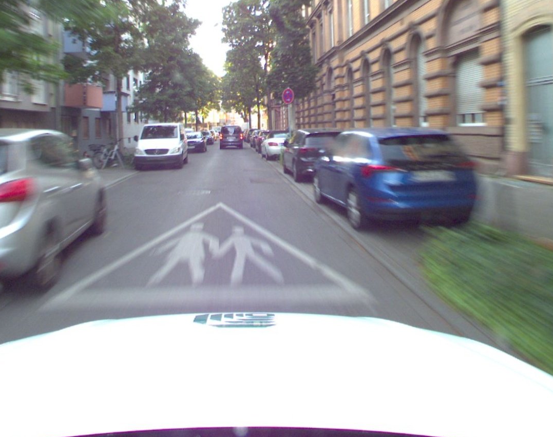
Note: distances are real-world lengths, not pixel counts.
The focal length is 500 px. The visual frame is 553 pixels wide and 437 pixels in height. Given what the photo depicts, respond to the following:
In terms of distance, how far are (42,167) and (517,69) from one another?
10600 millimetres

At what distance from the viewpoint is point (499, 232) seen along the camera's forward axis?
19.2 ft

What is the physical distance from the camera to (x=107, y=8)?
619 centimetres

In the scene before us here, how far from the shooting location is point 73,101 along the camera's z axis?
23700mm

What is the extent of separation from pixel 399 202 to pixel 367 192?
44 cm

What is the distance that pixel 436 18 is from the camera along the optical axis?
1509 centimetres

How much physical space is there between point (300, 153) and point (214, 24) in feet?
70.3

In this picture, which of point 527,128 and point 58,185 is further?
point 527,128

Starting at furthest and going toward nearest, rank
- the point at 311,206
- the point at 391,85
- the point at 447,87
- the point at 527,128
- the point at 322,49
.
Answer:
the point at 322,49 → the point at 391,85 → the point at 447,87 → the point at 527,128 → the point at 311,206

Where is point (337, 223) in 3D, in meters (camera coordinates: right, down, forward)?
(0.91, 0.04, 8.09)

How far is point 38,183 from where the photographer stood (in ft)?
15.6

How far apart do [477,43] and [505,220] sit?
30.5ft

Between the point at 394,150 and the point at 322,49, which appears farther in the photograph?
the point at 322,49

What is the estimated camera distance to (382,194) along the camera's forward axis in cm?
681

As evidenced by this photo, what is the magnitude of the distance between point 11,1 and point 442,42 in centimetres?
1302

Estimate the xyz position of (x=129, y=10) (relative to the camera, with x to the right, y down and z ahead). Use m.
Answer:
(-2.00, -2.75, 6.19)

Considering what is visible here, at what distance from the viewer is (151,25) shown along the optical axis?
2131 centimetres

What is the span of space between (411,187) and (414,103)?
40.1 ft

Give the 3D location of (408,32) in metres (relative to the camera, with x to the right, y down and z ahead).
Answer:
(4.66, -6.56, 17.42)

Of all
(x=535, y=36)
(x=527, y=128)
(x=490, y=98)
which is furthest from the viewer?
(x=490, y=98)

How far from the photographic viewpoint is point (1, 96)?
562 inches

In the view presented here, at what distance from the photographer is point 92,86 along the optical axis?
24.3 metres

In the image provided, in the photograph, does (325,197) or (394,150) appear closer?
(394,150)
